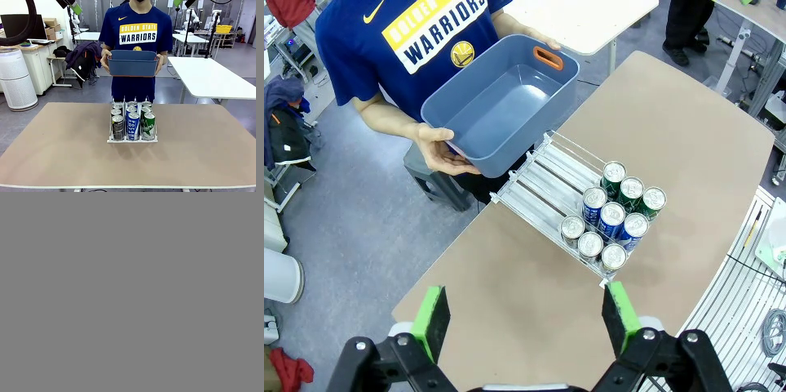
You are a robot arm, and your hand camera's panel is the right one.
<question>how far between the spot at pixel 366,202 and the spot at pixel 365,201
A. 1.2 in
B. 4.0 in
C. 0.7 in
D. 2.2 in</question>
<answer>A. 1.2 in</answer>
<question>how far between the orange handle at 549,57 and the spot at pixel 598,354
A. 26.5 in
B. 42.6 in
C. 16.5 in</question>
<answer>A. 26.5 in</answer>
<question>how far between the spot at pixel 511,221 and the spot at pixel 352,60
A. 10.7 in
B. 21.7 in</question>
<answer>B. 21.7 in</answer>
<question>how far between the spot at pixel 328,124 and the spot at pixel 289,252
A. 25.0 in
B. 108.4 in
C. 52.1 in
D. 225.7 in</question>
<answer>C. 52.1 in</answer>
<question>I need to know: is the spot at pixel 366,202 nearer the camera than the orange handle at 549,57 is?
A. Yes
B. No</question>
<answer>B. No</answer>
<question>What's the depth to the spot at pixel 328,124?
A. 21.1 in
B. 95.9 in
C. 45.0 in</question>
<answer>B. 95.9 in</answer>
